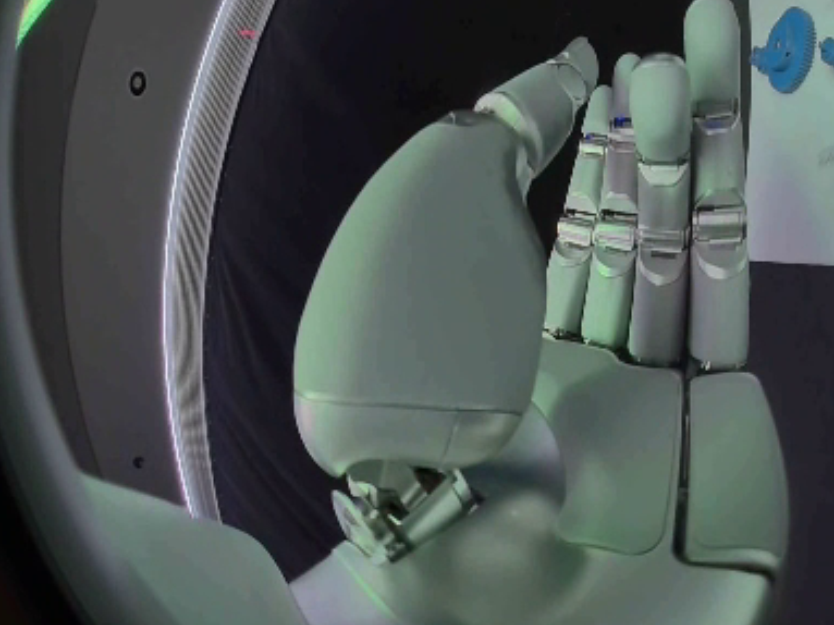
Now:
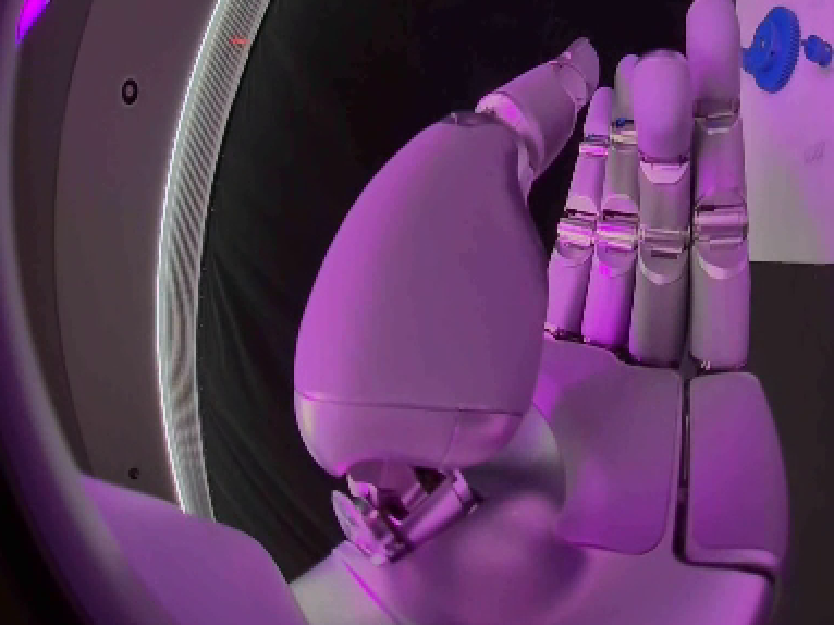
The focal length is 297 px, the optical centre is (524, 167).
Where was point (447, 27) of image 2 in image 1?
[458, 21]
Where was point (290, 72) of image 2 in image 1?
[300, 66]
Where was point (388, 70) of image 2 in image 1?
[398, 64]
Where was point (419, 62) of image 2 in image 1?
[429, 55]
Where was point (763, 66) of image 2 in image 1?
[778, 66]
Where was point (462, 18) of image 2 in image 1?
[473, 12]
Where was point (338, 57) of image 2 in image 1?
[348, 51]
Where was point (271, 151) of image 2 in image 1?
[280, 144]
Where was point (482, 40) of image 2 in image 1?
[493, 34]
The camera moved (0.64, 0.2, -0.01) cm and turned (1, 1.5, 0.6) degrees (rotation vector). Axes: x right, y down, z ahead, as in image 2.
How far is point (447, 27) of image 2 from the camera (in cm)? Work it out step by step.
Same point in image 1: (458, 21)
Lens distortion: too large to triangulate
Depth by eye ~ 70.9 cm
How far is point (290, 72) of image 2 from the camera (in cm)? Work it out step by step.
Same point in image 1: (300, 66)
Lens distortion: too large to triangulate
Depth by eye ~ 86.9 cm
